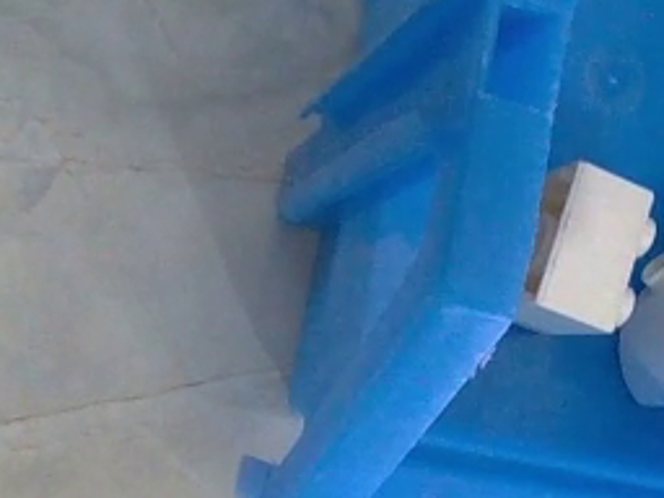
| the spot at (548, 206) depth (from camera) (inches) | 8.4 |
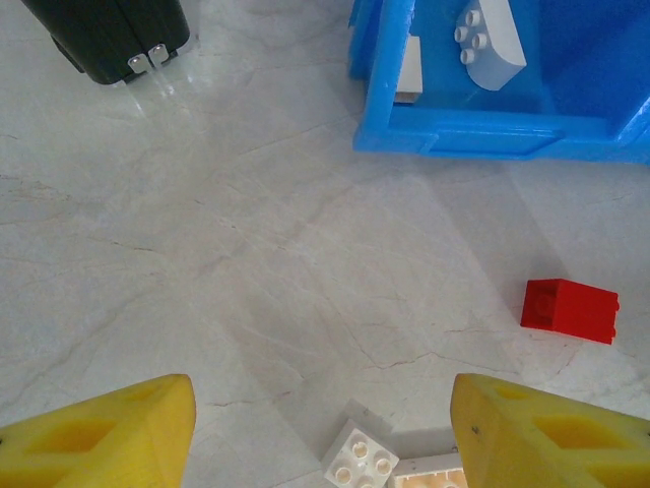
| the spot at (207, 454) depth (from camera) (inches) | 9.1 |
